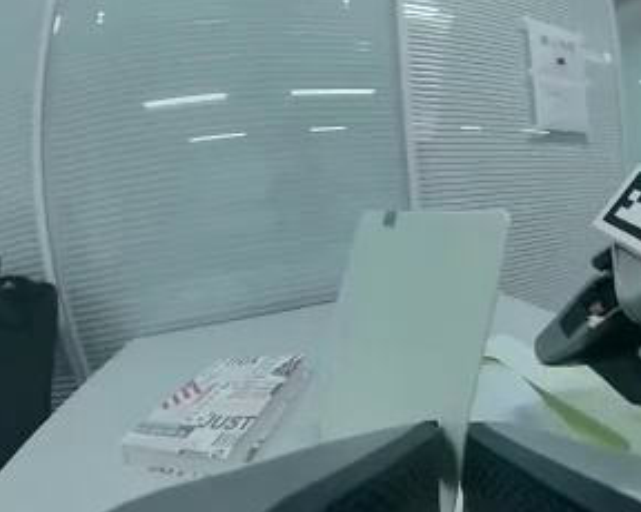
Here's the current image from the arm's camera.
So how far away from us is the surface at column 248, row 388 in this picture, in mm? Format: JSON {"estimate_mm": 495}
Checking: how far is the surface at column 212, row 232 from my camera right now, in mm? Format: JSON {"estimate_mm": 984}
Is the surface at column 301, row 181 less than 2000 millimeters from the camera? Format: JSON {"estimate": true}
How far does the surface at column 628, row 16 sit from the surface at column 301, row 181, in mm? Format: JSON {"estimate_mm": 1975}
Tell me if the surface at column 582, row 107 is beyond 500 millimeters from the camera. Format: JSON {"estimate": true}
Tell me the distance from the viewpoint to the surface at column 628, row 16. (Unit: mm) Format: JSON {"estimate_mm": 1078}
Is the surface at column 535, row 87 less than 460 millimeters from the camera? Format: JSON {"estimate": false}
